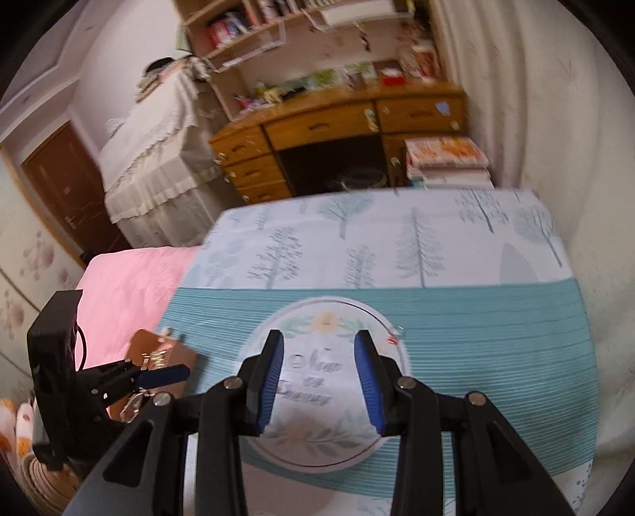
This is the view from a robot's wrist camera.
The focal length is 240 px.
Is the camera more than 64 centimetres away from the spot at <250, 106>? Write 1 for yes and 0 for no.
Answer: 1
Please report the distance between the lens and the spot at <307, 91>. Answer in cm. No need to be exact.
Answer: 114 centimetres
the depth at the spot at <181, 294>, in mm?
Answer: 409 millimetres
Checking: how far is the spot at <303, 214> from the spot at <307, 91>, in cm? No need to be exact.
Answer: 121 centimetres
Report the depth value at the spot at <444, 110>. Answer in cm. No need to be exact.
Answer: 65 centimetres
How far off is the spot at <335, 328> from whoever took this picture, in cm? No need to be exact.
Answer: 27 centimetres
